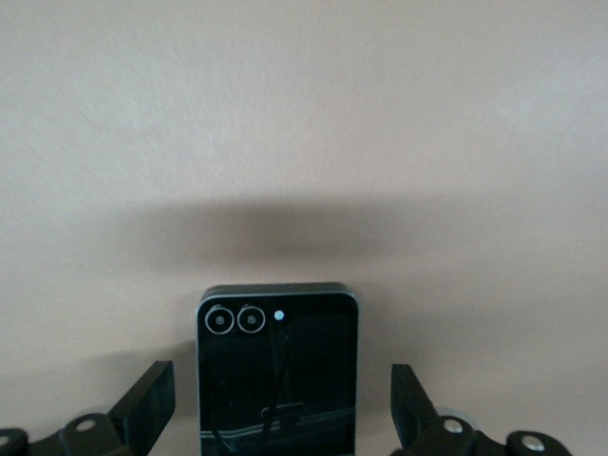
Question: My hand camera: how far up or down to the phone from my aim?
Answer: Target offset 1.2 cm up.

Question: How far left or right of the fingertips is the phone?
Answer: I'd say 0.3 cm left.

Question: What's the depth of the phone in this frame?
Answer: That's 16.5 cm.

